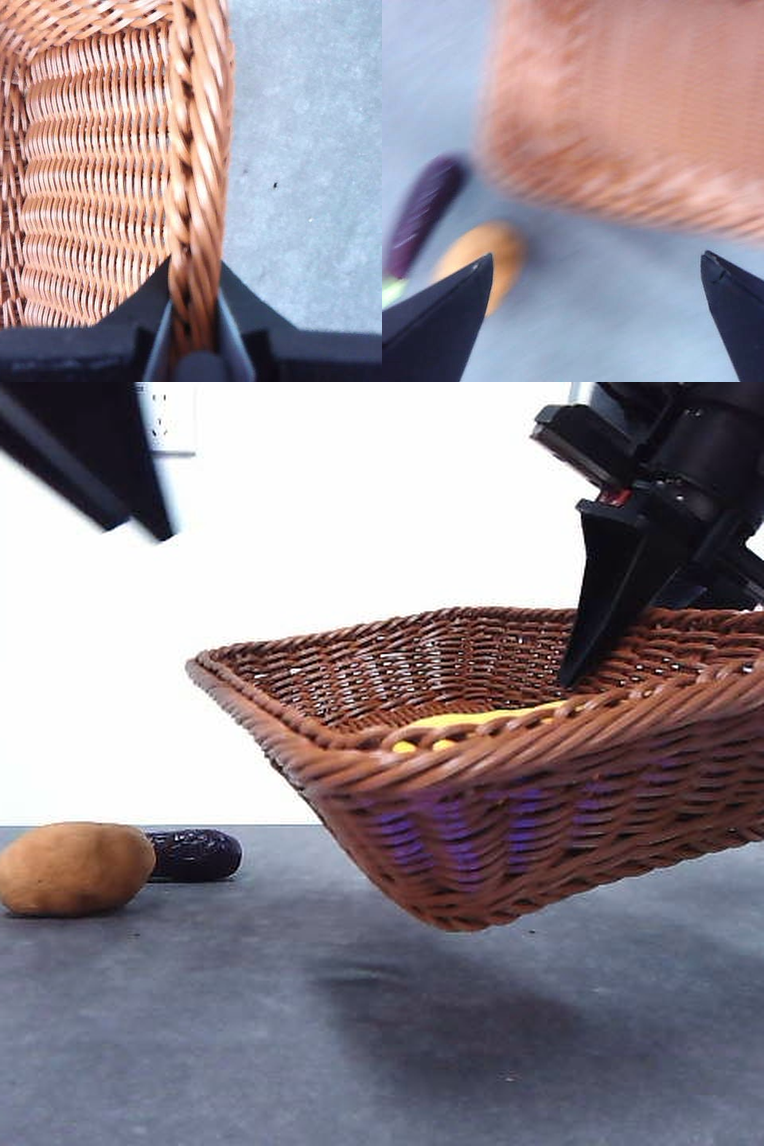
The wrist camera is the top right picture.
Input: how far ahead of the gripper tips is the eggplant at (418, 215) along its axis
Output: 21.8 centimetres
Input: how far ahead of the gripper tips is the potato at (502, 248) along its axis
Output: 16.6 centimetres
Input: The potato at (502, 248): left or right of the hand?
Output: left
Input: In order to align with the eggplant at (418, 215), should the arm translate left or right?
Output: left
